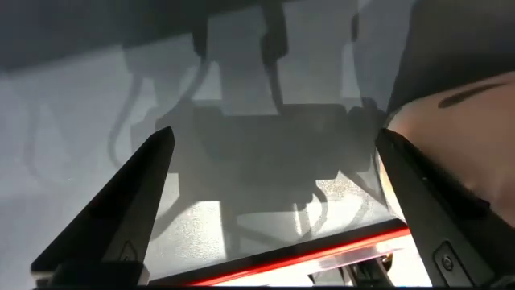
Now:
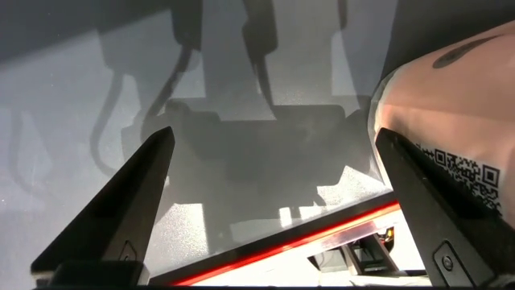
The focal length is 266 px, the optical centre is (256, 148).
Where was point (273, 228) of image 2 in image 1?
[279, 240]
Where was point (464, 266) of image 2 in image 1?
on the gripper
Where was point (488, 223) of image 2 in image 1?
on the gripper
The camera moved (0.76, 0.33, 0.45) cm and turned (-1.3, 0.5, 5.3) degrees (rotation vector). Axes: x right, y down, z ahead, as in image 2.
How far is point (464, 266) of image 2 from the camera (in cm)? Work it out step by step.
Same point in image 1: it moves with the camera, so can't triangulate
Estimated depth ≈ 7.5 cm
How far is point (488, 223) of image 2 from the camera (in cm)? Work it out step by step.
Same point in image 1: it moves with the camera, so can't triangulate
Estimated depth ≈ 7.7 cm
